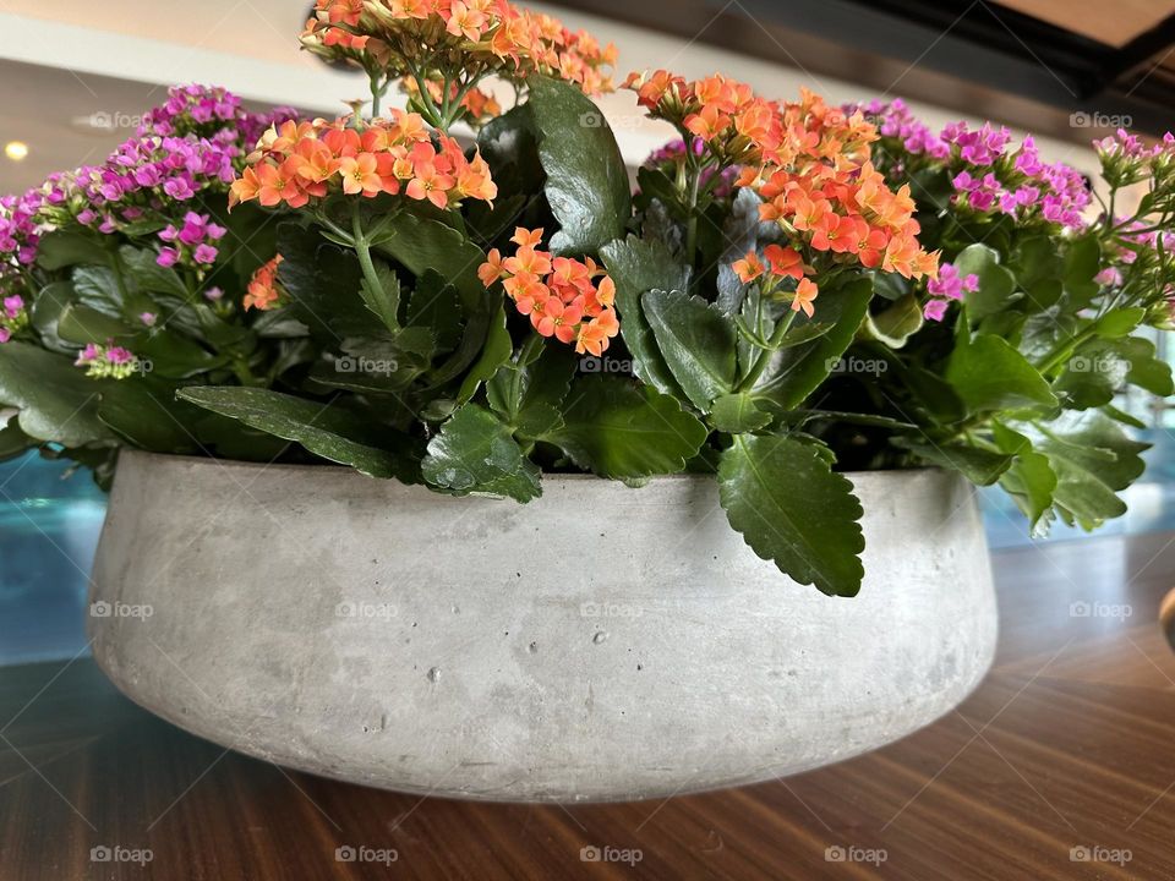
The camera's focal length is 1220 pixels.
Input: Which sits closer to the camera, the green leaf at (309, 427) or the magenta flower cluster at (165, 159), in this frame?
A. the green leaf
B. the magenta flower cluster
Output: A.
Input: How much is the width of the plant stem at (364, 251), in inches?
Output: 0.2 in
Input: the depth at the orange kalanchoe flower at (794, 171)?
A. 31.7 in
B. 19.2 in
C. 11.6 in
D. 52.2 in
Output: B.
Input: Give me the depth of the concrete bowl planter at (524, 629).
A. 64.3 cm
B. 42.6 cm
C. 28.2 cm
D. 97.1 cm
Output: B.
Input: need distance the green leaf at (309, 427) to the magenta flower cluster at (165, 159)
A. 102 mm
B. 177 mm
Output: B.
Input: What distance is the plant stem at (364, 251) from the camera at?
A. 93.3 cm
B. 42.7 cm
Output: B.
